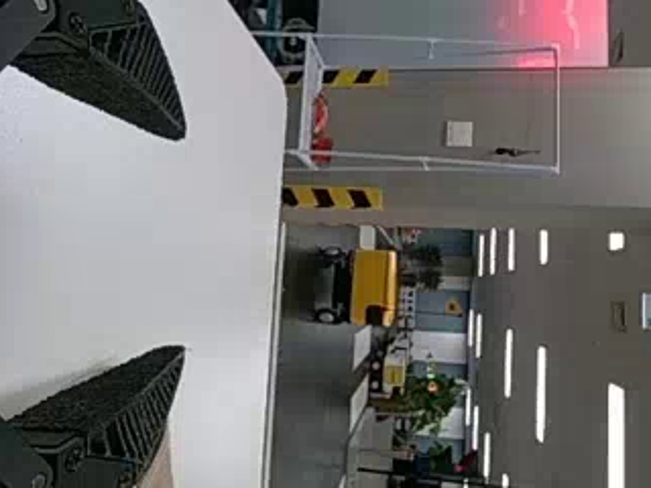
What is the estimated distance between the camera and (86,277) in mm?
307

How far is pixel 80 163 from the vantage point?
298mm

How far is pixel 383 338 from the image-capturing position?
10332 mm

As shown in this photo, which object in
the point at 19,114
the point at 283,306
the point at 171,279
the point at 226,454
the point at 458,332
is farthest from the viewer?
the point at 458,332

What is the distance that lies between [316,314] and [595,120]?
2965 mm

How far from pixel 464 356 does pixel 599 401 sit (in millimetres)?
10177

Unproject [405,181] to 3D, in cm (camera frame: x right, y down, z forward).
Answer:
(40.6, -31.2, 219.2)

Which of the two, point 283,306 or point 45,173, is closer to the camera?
point 45,173

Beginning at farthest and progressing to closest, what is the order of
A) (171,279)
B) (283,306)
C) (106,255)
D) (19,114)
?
(283,306) → (171,279) → (106,255) → (19,114)

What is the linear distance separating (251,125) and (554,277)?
238.33 inches

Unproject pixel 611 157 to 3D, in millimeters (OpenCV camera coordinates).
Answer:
(1341, -406, 1963)

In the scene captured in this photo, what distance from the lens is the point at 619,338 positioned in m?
3.642

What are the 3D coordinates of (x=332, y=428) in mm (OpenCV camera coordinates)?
(94, 2227, 5329)

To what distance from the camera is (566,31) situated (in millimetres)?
2124

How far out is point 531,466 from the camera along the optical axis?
6403mm

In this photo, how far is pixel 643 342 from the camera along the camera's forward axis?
3211 millimetres

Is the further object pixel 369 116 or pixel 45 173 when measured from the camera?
pixel 369 116

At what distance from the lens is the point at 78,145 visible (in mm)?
296

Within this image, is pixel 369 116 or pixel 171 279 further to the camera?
pixel 369 116

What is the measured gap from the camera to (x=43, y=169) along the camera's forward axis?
0.891ft

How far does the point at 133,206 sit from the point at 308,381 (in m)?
4.075

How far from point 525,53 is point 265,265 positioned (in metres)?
2.026

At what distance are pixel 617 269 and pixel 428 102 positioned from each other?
276.6 centimetres
